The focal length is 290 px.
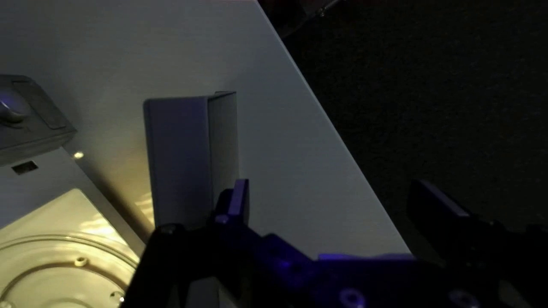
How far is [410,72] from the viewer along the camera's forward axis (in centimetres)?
134.1

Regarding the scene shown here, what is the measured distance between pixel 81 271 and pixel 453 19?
159.1 cm

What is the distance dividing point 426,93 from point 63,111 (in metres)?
1.424

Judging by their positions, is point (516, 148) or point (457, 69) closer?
point (457, 69)

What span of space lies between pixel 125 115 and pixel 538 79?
1.805m

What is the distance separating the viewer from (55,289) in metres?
0.367

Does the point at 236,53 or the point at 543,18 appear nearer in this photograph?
the point at 236,53

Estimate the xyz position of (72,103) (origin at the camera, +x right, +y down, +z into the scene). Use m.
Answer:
(-0.243, -0.062, 0.362)

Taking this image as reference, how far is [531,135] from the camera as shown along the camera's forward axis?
1.447 meters

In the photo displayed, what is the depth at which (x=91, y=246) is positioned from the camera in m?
0.359

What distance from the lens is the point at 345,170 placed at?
0.402 m

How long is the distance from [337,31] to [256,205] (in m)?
1.110

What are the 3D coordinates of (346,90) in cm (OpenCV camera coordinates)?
(35.5, -29.0, 134.3)

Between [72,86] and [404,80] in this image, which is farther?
[404,80]

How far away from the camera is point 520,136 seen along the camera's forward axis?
4.738 ft

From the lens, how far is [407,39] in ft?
4.292

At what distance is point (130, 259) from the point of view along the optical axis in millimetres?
366

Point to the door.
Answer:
(182, 158)
